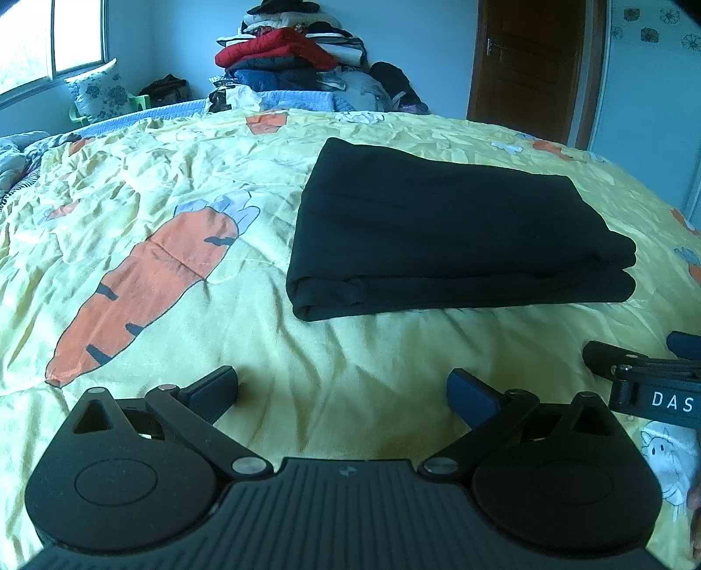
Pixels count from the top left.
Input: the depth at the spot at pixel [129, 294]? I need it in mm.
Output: It's roughly 185 mm from the lens.
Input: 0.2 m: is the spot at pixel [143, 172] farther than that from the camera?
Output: Yes.
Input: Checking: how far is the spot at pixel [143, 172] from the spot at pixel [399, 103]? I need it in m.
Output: Estimated: 1.907 m.
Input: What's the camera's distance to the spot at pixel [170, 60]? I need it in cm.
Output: Roughly 188.6 cm.
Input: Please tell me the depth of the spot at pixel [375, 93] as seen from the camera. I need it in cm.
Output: 167.0 cm from the camera.
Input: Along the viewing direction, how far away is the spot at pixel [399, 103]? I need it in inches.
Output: I'd say 71.3 in.
